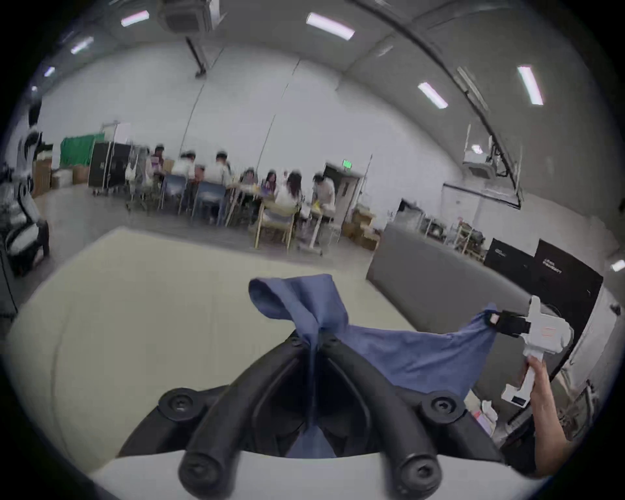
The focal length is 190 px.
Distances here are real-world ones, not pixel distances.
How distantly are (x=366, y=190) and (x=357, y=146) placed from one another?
1664 millimetres

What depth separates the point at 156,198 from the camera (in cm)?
270.8

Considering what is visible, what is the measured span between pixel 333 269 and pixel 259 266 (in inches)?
77.29

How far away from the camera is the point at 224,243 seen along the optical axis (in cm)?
249.1

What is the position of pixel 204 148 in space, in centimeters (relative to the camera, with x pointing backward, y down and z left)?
(-430.7, -300.7, 316.3)

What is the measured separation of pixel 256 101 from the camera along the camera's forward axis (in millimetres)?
4158

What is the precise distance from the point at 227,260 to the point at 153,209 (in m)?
3.213

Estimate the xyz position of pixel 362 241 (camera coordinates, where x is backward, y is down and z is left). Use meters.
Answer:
(-5.532, -0.303, -1.512)

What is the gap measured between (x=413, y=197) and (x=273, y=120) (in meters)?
6.440

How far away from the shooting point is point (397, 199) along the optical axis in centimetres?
704.4

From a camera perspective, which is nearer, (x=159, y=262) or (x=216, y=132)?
(x=159, y=262)

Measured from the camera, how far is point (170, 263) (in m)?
0.789

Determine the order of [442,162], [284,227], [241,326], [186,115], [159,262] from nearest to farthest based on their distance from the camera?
1. [241,326]
2. [159,262]
3. [284,227]
4. [186,115]
5. [442,162]

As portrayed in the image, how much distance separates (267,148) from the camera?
4906 mm

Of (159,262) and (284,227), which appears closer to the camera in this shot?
(159,262)

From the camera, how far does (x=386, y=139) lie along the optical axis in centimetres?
580.9

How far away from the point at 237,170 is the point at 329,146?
300.7 centimetres

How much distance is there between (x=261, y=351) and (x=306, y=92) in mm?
6576

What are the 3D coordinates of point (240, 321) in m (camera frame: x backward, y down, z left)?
(-0.648, 0.271, 0.278)

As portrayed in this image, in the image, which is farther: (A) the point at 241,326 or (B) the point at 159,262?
(B) the point at 159,262

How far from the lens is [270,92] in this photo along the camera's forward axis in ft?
13.608

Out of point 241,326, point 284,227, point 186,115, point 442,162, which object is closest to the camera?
point 241,326

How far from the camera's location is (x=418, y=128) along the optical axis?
5.930m
